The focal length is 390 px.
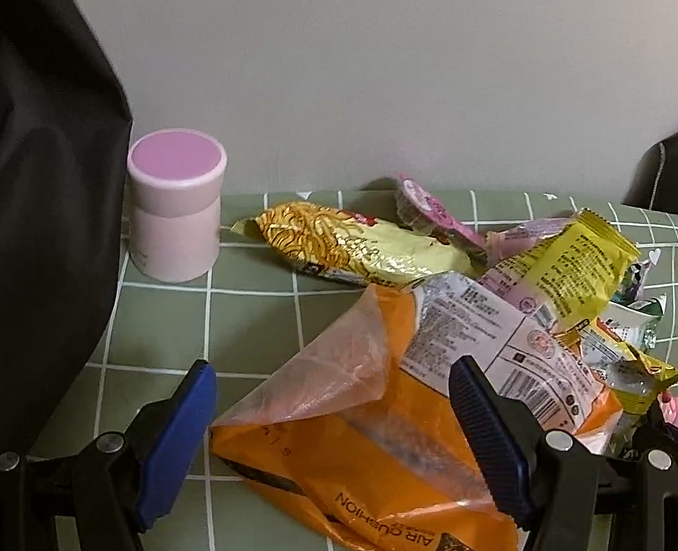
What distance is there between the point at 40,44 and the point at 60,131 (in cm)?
4.4

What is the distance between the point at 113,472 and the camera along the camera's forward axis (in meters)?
0.062

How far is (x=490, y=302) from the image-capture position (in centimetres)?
16.8

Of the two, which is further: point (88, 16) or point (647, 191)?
point (647, 191)

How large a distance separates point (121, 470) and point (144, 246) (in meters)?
0.139

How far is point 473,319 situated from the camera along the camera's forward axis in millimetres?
161

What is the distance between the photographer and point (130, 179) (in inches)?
5.92

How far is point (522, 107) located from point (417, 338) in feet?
0.584

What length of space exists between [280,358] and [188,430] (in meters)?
0.100

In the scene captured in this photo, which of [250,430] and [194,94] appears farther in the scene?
[194,94]

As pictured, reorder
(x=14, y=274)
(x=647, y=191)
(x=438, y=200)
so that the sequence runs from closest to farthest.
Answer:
(x=14, y=274) < (x=438, y=200) < (x=647, y=191)

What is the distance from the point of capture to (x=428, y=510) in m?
0.123

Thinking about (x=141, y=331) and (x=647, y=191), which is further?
(x=647, y=191)

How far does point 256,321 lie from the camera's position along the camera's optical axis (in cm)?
19.7

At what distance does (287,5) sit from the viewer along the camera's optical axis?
0.514ft

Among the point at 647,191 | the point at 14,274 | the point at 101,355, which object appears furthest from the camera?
the point at 647,191

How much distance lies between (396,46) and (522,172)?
0.143m

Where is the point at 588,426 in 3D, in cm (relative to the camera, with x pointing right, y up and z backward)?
(10.5, -6.3, -12.8)

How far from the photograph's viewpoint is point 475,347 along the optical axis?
0.150 metres

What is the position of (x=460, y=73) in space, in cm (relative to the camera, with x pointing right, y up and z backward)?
(7.2, 11.9, -19.9)

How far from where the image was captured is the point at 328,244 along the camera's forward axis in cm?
20.1

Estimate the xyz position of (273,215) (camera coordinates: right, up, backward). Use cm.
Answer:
(-3.3, 3.0, -19.1)

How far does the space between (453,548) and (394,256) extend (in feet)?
0.497
